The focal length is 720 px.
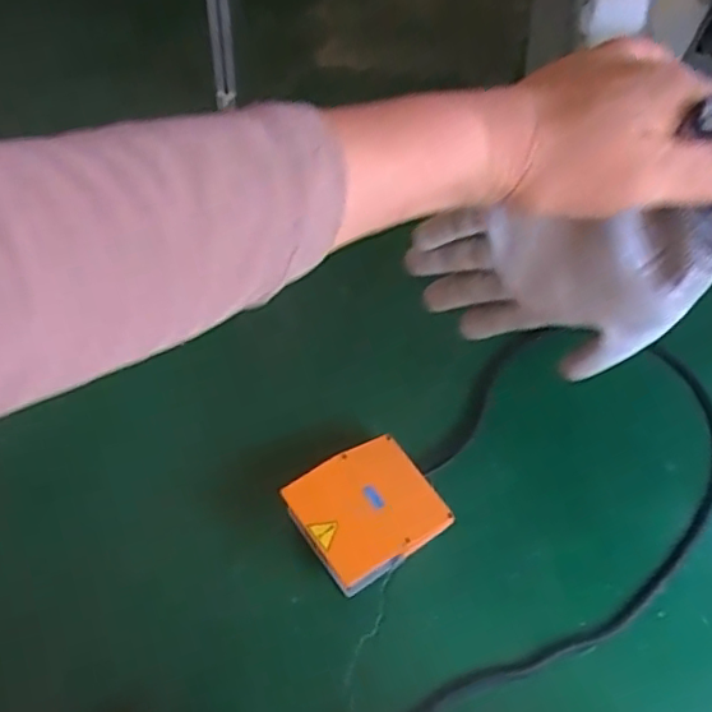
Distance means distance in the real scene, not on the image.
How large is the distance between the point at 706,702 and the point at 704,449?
41.6 centimetres

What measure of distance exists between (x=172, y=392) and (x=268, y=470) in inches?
9.01

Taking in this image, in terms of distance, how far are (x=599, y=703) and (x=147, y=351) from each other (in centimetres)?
106.6

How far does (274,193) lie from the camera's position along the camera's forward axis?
0.835ft

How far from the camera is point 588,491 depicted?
1.283m

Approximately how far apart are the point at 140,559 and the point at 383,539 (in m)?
0.423

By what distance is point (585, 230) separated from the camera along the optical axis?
0.343 m

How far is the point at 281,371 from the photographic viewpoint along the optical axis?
1112 mm

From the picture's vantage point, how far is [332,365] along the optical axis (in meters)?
1.130

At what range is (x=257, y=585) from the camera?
3.869ft

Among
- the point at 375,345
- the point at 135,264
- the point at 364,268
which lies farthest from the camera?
the point at 375,345

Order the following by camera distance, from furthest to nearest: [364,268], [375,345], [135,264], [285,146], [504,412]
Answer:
[504,412] → [375,345] → [364,268] → [285,146] → [135,264]

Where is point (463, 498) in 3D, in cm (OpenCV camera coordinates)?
(17.9, 24.0, 122.0)

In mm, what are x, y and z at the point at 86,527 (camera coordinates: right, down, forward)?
(-443, 282, 1140)

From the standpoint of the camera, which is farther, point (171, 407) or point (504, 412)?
point (504, 412)

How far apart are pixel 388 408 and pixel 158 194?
1.001 m

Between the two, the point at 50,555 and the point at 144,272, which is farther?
the point at 50,555

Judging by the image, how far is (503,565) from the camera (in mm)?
1175

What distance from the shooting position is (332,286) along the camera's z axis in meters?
1.017

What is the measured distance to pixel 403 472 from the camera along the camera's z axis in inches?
45.35

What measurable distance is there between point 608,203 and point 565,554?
1011 millimetres

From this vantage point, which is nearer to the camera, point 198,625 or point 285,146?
point 285,146

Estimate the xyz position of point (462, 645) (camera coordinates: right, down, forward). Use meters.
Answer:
(0.163, 0.445, 1.105)
